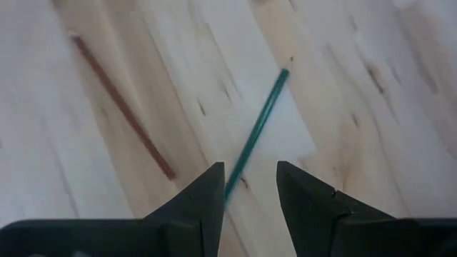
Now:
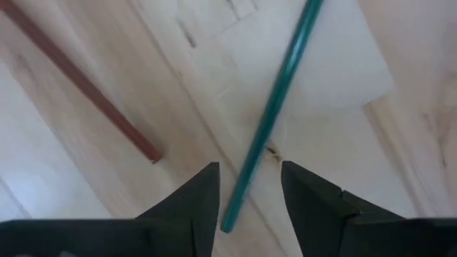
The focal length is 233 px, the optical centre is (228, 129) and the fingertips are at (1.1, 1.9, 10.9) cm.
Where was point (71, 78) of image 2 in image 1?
[129, 122]
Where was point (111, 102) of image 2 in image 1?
[150, 139]
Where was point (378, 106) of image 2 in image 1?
[307, 160]
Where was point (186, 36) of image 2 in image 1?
[200, 107]
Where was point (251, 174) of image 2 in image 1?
[230, 194]
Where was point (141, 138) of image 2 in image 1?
[163, 161]
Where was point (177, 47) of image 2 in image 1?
[195, 113]
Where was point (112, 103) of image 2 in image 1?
[150, 140]
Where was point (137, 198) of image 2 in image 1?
[155, 205]
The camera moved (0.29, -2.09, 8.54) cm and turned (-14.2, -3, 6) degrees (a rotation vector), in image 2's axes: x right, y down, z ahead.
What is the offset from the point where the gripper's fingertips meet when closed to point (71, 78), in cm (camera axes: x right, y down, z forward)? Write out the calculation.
Match in image 1: (129, 122)
Lens distortion: small
Corrected for the turn = (129, 122) rotated by (14.2, 3, -6) degrees = (137, 74)
Disparity in x = 137 − 71 = 66 px
Pixels from centre = 137 − 228 = -91 px
Depth = (focal length × move right − pixels from centre × move ahead) / disparity = (233 × 0.29 − (-91) × 8.54) / 66 = (67.57 − (-777.14)) / 66 = 844.71 / 66 = 12.8 cm
Right of the camera = (x − centre x) × depth / focal length = (71 − 228) × 12.8 / 233 = -8.6 cm
Down from the camera = (y − centre y) × depth / focal length = (78 − 129) × 12.8 / 233 = -2.8 cm
Offset = (right, down, depth) − fingertips = (-8.6, -2.8, 12.8) − (1.1, 1.9, 10.9) = (-9.7, -4.7, 1.9) cm
Between the fingers? no
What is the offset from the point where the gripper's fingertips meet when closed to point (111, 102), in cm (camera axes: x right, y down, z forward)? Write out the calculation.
Match in image 1: (150, 139)
Lens distortion: small
Corrected for the turn = (150, 139) rotated by (14.2, 3, -6) degrees = (161, 89)
Disparity in x = 161 − 111 = 50 px
Pixels from centre = 161 − 228 = -67 px
Depth = (focal length × move right − pixels from centre × move ahead) / disparity = (233 × 0.29 − (-67) × 8.54) / 50 = (67.57 − (-572.18)) / 50 = 639.75 / 50 = 12.8 cm
Right of the camera = (x − centre x) × depth / focal length = (111 − 228) × 12.8 / 233 = -6.4 cm
Down from the camera = (y − centre y) × depth / focal length = (102 − 129) × 12.8 / 233 = -1.5 cm
Offset = (right, down, depth) − fingertips = (-6.4, -1.5, 12.8) − (1.1, 1.9, 10.9) = (-7.5, -3.4, 1.9) cm
Between the fingers? no
